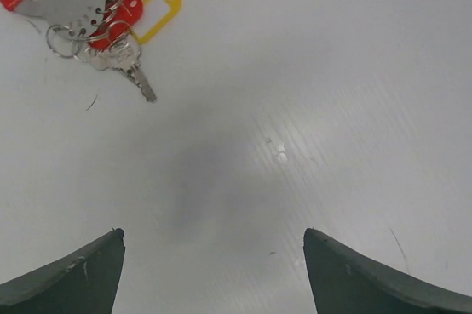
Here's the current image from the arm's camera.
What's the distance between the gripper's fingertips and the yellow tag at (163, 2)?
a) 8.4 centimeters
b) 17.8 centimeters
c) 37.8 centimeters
b)
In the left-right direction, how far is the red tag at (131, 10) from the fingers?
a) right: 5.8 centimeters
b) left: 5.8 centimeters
b)
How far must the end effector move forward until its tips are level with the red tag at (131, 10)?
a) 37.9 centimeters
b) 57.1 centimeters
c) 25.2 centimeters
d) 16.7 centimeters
d)
